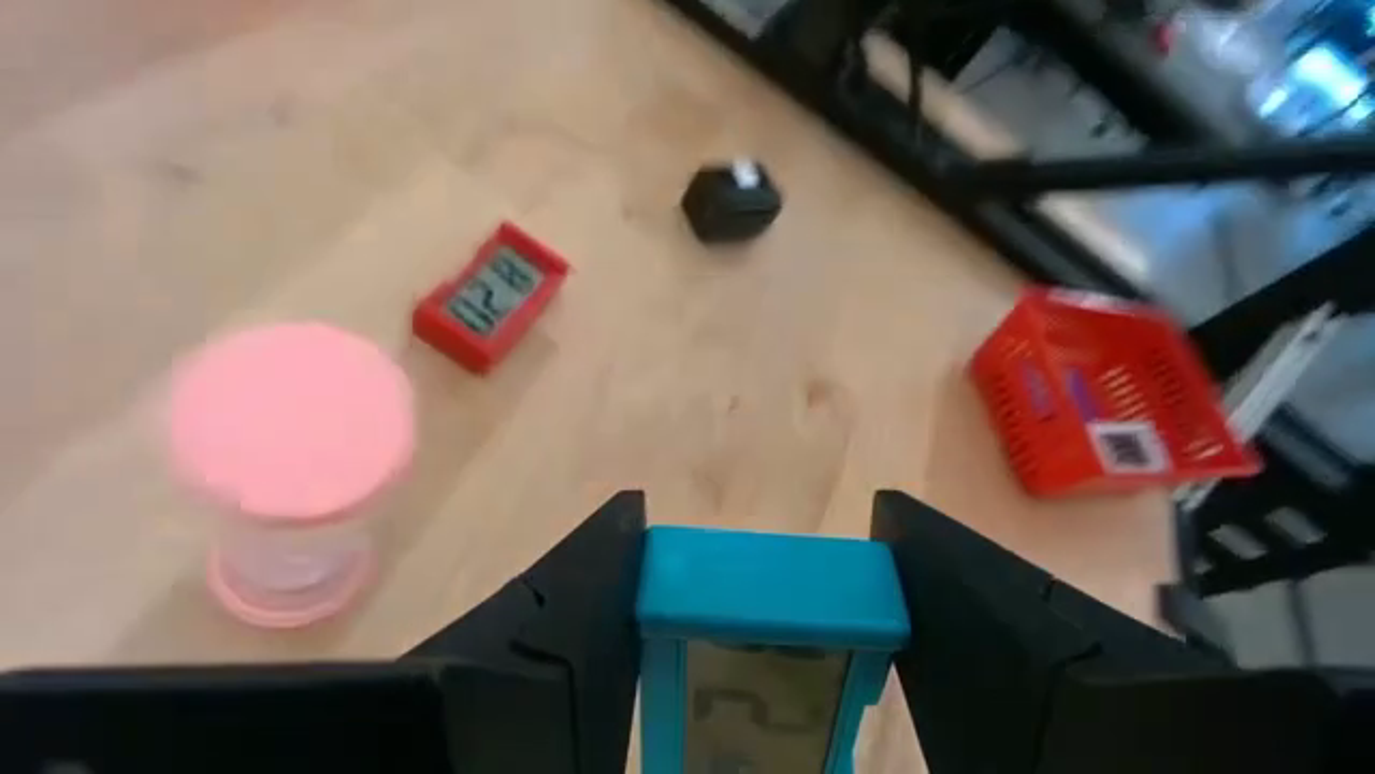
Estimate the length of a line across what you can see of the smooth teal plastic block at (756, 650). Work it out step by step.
True size: about 3.1 cm
Opposite edges: (641, 650), (899, 650)
Size in pixels = 899 - 641 = 258 px
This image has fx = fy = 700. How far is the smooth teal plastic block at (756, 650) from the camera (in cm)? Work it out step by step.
Distance from the camera = focal length * true size / size in pixels = 700 * 3.1 / 258 = 8.4 cm
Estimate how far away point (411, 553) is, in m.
0.23
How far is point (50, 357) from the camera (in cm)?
20.7
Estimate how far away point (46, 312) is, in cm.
21.2
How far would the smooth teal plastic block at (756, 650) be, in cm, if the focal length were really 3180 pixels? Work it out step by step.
Distance from the camera = focal length * true size / size in pixels = 3180 * 3.1 / 258 = 38.2 cm
